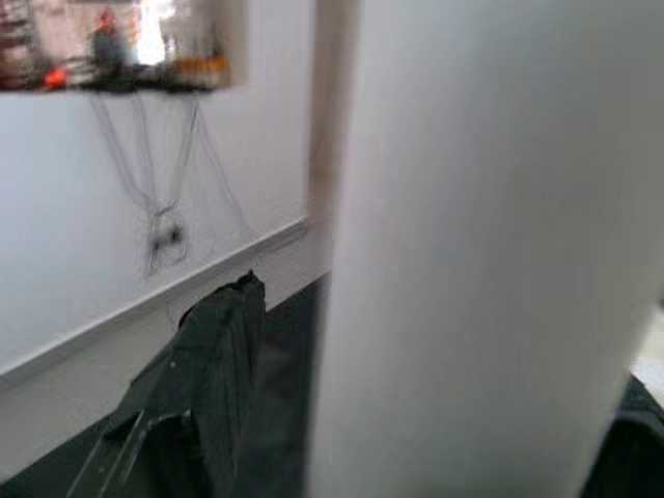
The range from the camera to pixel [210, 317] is 8.0cm.
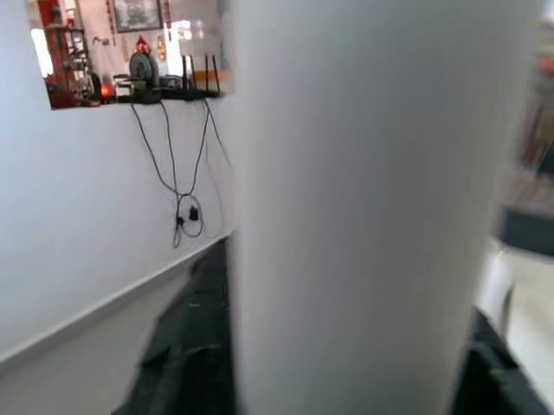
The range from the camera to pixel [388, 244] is 5.4cm.
